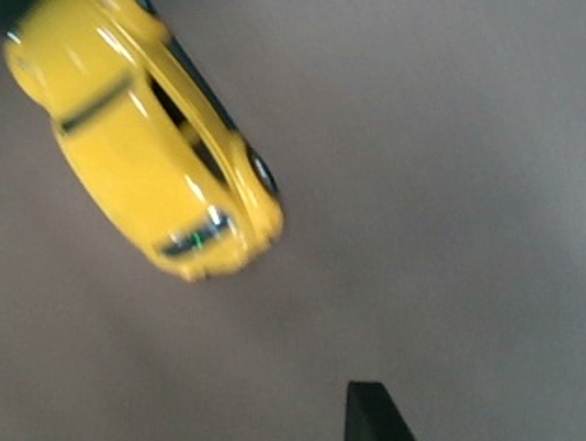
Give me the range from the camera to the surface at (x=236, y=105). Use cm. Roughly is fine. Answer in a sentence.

From the lens, the surface at (x=236, y=105) is about 23 cm away.

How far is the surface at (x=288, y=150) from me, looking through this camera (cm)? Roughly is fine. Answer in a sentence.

The camera is separated from the surface at (x=288, y=150) by 23 cm.

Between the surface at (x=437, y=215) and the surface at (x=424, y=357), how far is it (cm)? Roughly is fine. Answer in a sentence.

Taking depth into account, the surface at (x=424, y=357) and the surface at (x=437, y=215) are 5 cm apart.

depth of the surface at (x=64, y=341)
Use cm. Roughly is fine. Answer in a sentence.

The distance between the camera and the surface at (x=64, y=341) comes out to 27 cm.

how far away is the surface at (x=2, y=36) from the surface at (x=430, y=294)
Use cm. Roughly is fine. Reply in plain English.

Straight-line distance, the surface at (x=430, y=294) to the surface at (x=2, y=36): 16 cm.

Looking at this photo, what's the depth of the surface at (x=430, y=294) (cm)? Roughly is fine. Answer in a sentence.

The image puts the surface at (x=430, y=294) at a depth of 25 cm.

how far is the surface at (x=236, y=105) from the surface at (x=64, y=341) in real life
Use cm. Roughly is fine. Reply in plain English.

Straight-line distance, the surface at (x=64, y=341) to the surface at (x=236, y=105): 11 cm.

